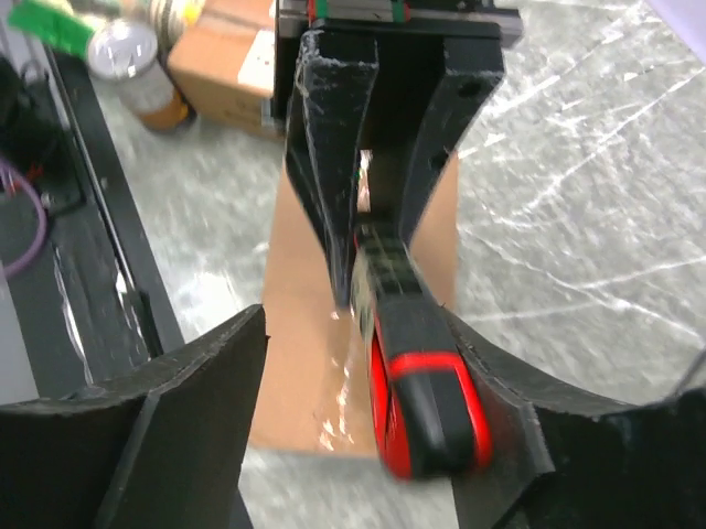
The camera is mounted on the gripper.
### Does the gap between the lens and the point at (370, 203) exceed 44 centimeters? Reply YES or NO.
NO

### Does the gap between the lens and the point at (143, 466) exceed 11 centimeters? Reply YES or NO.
NO

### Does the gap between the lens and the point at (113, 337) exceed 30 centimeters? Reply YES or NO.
YES

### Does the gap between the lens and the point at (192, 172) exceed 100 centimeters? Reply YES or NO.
NO

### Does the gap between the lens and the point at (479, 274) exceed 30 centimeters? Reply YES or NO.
YES

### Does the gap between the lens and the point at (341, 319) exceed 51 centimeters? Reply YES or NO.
NO

